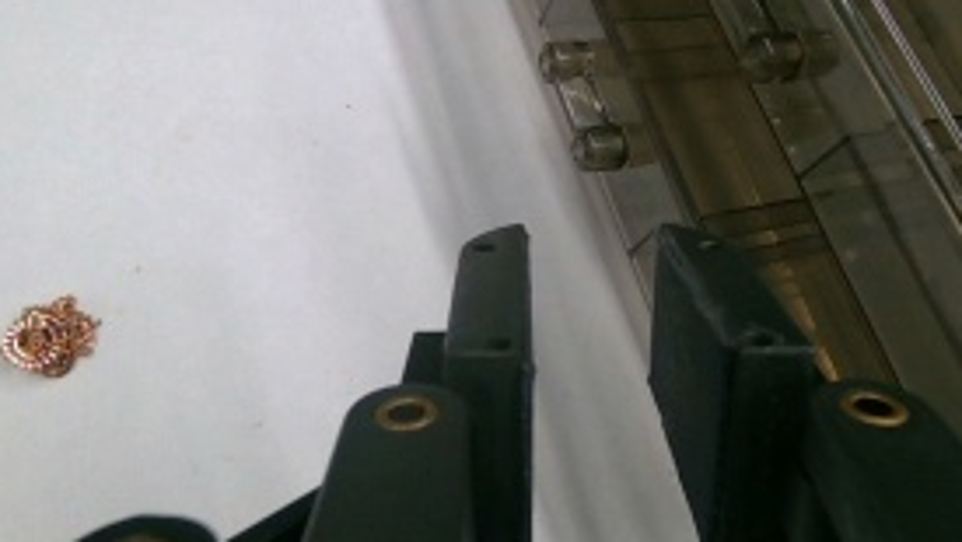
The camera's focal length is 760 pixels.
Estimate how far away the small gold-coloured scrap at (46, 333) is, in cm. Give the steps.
Physical size ~ 1.7 cm
Endpoints: (26, 313), (76, 363)
Apparent size = sqrt((76 - 26)**2 + (363 - 313)**2) = 71 px
Distance from the camera = focal length * physical size / apparent size = 760 * 1.7 / 71 = 18.2 cm
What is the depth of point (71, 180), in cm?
19.4
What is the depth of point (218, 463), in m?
0.177
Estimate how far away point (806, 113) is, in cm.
16.4
